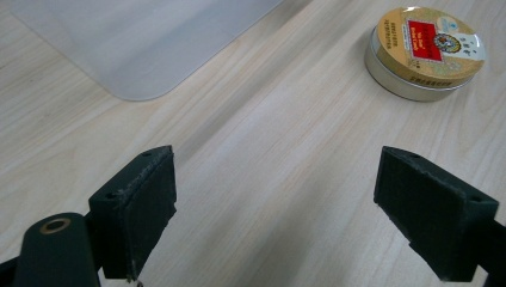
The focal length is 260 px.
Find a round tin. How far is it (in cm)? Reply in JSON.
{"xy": [426, 50], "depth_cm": 16.8}
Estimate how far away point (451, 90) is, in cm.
16.5
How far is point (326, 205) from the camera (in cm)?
14.2
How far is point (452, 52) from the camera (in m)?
0.167
